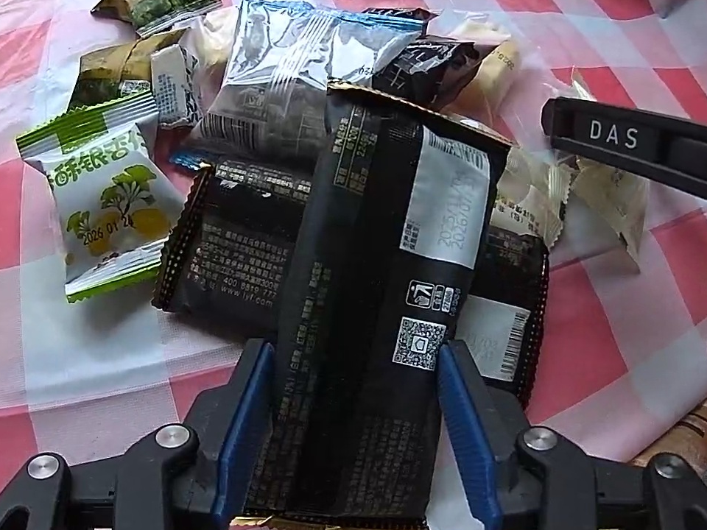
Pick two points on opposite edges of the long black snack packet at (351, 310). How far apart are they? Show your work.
Physical size ≈ 4.8 cm
Opposite edges: (281, 295), (453, 333)
Apparent size = sqrt((453 - 281)^2 + (333 - 295)^2) = 176 px
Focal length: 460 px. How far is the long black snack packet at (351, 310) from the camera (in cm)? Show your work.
Distance from the camera = focal length * physical size / apparent size = 460 * 4.8 / 176 = 12.5 cm
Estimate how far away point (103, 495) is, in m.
0.062
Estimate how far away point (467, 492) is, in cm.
7.7
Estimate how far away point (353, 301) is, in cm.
11.9
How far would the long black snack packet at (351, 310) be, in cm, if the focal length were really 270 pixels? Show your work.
Distance from the camera = focal length * physical size / apparent size = 270 * 4.8 / 176 = 7.4 cm
